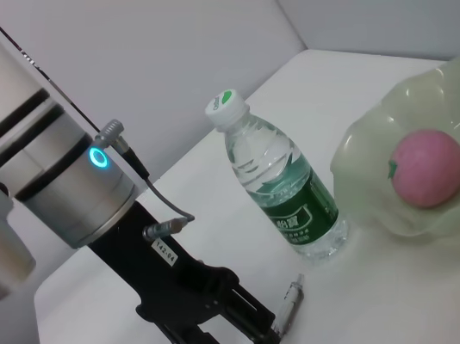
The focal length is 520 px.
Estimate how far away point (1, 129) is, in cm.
30.4
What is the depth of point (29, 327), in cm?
85.8
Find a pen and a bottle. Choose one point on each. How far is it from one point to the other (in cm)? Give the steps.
Pen: pixel (289, 300), depth ≈ 46.5 cm
Bottle: pixel (282, 193), depth ≈ 44.2 cm
Offset in the image plane ≈ 9.6 cm
Depth offset = 46.5 - 44.2 = 2.3 cm
Distance = sqrt(offset in the image plane^2 + depth offset^2) = sqrt(9.6^2 + 2.3^2) = 9.9 cm
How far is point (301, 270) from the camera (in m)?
0.50
